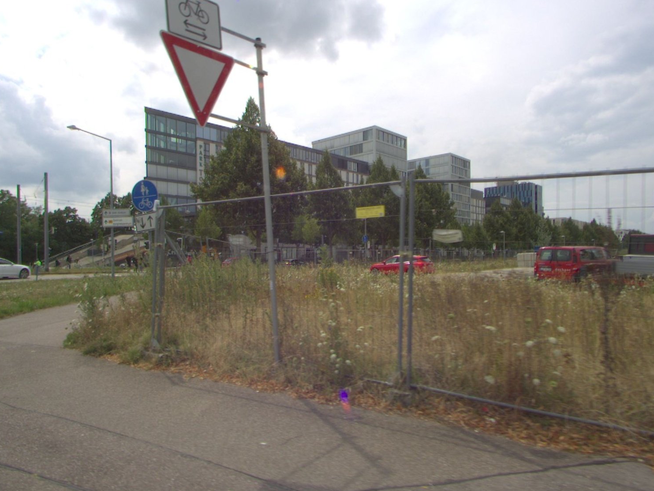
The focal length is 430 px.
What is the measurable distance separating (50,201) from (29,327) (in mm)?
35343

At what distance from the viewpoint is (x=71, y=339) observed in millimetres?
6777

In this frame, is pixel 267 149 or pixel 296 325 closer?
pixel 267 149

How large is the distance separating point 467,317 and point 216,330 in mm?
3674

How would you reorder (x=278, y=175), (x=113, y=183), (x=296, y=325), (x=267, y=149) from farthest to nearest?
(x=278, y=175), (x=113, y=183), (x=296, y=325), (x=267, y=149)

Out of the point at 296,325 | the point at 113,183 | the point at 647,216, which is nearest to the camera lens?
the point at 647,216

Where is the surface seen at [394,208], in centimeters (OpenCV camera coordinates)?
(783, -411, 5089)

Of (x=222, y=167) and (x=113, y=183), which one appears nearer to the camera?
(x=113, y=183)

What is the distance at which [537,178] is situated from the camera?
11.3ft

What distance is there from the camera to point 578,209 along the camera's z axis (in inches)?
132

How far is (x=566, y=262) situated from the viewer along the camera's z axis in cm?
1909

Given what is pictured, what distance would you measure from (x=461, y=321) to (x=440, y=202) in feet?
186

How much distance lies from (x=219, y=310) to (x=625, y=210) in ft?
17.1

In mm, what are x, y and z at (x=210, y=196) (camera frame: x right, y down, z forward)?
(-9401, -3790, 34506)

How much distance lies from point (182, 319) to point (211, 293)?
1.36 m

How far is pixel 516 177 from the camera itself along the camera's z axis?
3542mm

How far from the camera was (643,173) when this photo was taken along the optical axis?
3095 millimetres

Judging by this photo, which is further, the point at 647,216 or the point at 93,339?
the point at 93,339

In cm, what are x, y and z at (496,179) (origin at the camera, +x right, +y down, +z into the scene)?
(137, -52, 360)

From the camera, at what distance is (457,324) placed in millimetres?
3877

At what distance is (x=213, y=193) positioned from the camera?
34401mm

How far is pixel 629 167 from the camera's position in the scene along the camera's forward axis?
3.10m

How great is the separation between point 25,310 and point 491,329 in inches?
505
